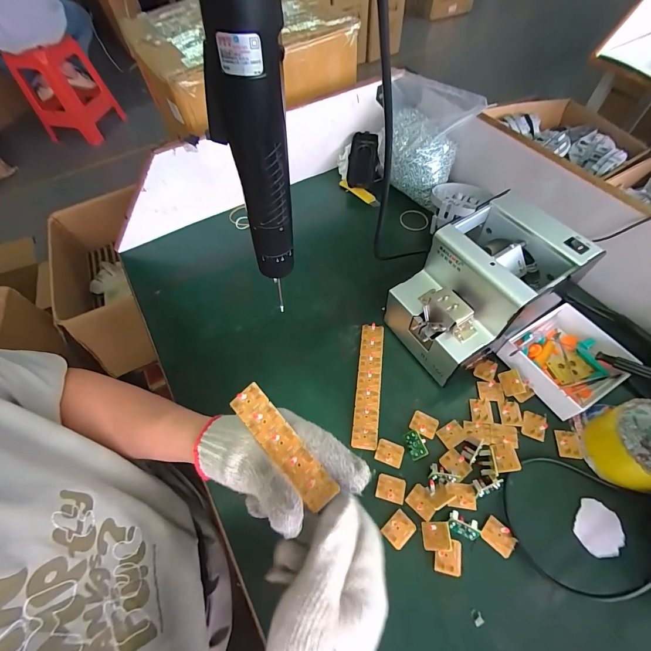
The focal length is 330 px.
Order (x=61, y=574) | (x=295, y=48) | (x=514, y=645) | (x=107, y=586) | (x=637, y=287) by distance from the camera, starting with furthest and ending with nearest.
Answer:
(x=295, y=48), (x=637, y=287), (x=514, y=645), (x=107, y=586), (x=61, y=574)

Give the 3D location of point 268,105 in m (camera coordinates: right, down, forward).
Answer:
(-0.031, -0.119, 0.179)

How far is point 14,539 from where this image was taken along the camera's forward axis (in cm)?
20.6

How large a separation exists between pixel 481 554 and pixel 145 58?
856 millimetres

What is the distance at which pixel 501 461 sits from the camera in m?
0.367

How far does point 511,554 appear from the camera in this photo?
1.069 feet

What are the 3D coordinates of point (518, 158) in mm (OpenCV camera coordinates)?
(294, -255, 500)

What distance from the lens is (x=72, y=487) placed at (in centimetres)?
26.1

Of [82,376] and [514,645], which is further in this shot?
[82,376]

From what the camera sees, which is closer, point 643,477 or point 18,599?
point 18,599

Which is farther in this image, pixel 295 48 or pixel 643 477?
pixel 295 48

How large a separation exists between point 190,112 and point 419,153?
388mm

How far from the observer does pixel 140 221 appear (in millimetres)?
548

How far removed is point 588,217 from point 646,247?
3.36 inches

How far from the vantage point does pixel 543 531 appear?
336 mm

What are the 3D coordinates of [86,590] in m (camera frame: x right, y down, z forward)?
(-0.177, 0.196, 0.243)

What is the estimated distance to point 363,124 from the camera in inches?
25.57

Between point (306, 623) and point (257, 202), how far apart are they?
28.0 centimetres

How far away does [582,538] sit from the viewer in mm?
334

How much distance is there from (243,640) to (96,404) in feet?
1.119

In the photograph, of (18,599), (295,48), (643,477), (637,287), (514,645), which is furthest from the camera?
(295,48)

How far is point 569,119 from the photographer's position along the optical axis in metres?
1.124

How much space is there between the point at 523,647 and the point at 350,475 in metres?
0.228
